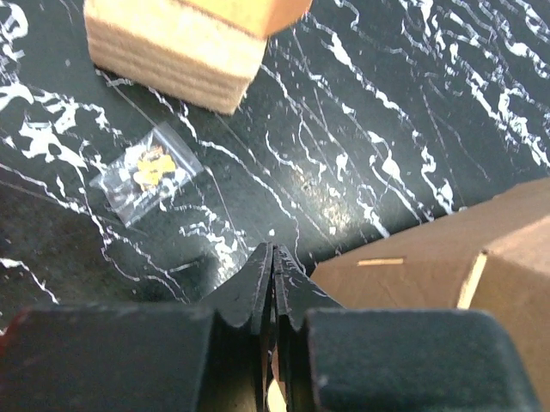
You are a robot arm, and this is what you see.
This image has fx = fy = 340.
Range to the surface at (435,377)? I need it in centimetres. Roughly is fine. 3
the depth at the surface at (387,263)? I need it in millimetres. 153
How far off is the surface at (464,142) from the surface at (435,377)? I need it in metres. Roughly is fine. 0.34
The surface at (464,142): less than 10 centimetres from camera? Nope
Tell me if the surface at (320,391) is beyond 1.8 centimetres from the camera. Yep
